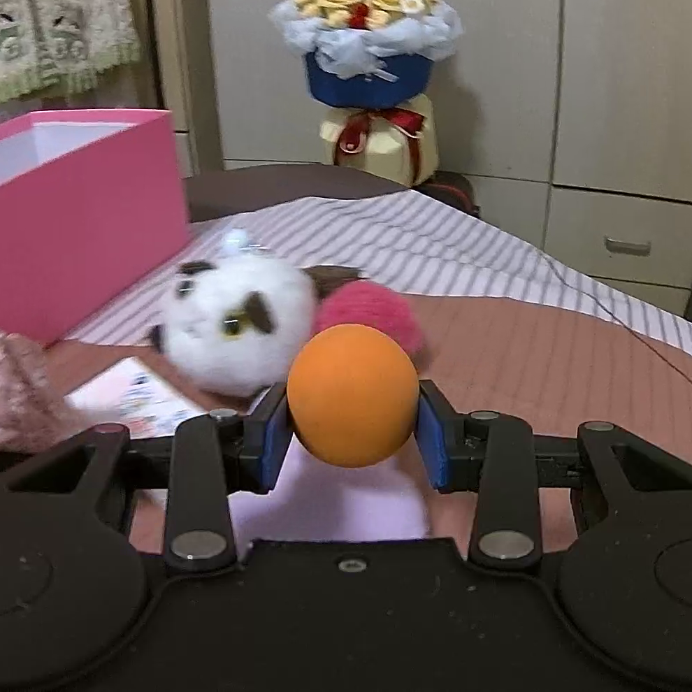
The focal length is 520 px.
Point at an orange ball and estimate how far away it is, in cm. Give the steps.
Position in the image: (353, 384)
Edges: (352, 324), (352, 467)
Size in the image = 467 - 324 = 143 px
Actual size ≈ 3.7 cm
Distance from the camera = focal length * actual size / size in the image = 520 * 3.7 / 143 = 13.5 cm
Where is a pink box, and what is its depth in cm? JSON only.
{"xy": [19, 226], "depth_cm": 25.2}
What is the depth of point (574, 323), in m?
0.303
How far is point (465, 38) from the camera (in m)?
0.852
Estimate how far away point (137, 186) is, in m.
0.336
